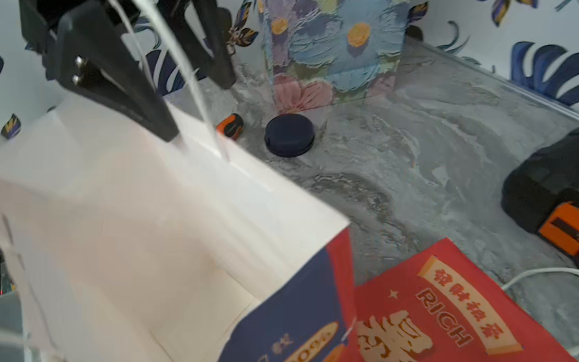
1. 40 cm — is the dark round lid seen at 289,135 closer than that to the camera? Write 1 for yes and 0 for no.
0
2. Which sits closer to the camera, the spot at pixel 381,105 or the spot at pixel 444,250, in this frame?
spot at pixel 444,250
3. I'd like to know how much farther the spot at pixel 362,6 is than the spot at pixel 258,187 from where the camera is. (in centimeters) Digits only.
36.3
